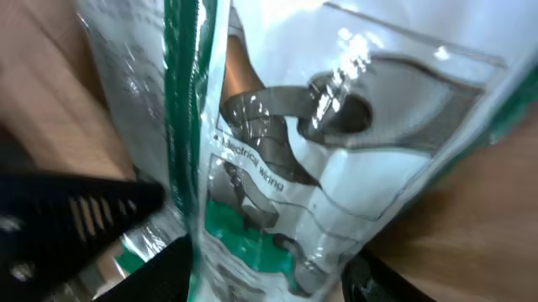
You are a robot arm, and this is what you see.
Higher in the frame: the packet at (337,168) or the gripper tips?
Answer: the packet at (337,168)
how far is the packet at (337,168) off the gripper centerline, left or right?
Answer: 19 millimetres to the right
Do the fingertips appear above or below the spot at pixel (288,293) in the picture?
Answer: above
